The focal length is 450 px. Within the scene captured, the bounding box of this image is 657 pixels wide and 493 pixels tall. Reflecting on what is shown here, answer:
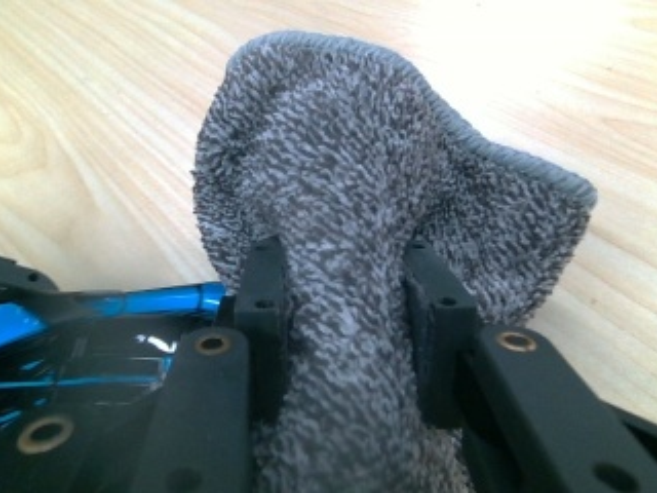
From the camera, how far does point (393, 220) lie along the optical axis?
3.67 inches

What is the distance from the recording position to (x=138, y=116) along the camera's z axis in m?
0.215

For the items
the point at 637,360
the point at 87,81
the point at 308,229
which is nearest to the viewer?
the point at 308,229

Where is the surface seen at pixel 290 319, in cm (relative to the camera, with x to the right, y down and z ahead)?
(-0.7, 1.3, 7.9)

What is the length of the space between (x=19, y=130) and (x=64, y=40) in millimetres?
83

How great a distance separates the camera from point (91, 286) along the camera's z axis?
0.160 metres

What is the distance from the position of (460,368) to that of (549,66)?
0.584 ft

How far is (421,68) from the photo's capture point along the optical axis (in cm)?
21.1

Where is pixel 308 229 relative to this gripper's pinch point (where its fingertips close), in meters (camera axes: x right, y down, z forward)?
(-0.005, -0.010, -0.025)

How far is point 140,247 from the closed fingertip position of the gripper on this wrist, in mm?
92

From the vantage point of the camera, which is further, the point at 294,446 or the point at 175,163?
the point at 175,163

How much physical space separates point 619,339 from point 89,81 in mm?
268

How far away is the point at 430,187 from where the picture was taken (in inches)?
4.23

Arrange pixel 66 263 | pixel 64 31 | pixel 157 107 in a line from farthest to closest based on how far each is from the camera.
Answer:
pixel 64 31 > pixel 157 107 > pixel 66 263

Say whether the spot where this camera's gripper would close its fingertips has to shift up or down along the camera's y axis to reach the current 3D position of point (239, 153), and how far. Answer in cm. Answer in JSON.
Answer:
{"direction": "up", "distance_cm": 2.7}

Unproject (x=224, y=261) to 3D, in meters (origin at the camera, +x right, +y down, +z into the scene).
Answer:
(-0.024, 0.003, 0.100)

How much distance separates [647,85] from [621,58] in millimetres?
19

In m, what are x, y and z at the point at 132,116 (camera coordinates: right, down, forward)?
(-0.098, -0.065, 0.216)

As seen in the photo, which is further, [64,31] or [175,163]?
[64,31]

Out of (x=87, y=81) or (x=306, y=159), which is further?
(x=87, y=81)

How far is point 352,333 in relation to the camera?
0.253 feet

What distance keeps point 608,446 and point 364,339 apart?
0.036 metres

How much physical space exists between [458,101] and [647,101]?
0.071m

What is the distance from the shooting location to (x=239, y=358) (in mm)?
63

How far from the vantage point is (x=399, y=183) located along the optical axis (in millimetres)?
97

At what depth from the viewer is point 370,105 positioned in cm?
9.8

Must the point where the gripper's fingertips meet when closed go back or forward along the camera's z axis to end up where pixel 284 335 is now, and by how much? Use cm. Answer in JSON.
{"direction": "back", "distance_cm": 3.9}
